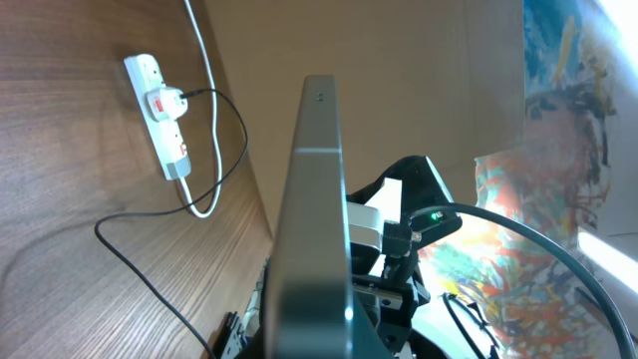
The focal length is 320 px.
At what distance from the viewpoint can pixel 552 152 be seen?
2559 millimetres

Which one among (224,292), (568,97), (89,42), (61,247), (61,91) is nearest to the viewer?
(61,247)

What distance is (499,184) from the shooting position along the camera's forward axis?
8.925 ft

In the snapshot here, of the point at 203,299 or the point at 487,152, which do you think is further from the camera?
the point at 487,152

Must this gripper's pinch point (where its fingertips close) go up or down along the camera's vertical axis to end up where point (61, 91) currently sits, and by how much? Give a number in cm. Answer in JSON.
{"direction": "up", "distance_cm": 13.8}

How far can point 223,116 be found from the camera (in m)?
0.825

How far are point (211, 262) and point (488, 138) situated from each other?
2.565ft

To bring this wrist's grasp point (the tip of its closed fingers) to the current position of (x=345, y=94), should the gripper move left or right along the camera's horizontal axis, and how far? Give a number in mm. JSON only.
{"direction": "right", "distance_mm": 71}

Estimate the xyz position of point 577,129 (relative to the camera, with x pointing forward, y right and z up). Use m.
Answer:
(2.464, 1.991, 0.394)

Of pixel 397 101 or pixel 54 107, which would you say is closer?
pixel 54 107

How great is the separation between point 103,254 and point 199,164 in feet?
0.984

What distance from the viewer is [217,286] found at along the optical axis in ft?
2.159

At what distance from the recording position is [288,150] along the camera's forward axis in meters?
0.955

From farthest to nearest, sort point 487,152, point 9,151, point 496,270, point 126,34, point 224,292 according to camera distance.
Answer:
point 496,270, point 487,152, point 224,292, point 126,34, point 9,151

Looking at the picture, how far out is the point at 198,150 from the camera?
0.674 metres

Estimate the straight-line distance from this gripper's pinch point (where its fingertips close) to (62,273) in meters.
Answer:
0.370

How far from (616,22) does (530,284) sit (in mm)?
2239

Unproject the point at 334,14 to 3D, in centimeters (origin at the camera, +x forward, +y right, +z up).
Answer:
(81.5, 3.7, 42.0)

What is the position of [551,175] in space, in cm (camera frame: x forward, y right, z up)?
(261.8, 190.0, 4.3)

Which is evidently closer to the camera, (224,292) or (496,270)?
(224,292)

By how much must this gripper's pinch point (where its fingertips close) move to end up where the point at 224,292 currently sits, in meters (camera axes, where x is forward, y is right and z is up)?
(0.588, -0.200, -0.205)

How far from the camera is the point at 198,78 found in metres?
0.724

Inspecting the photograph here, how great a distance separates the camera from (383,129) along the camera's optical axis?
0.901 meters

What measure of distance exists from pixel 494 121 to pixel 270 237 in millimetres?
745

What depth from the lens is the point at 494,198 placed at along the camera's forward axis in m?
2.767

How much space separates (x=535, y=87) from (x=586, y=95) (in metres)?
0.351

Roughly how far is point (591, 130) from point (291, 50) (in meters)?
2.679
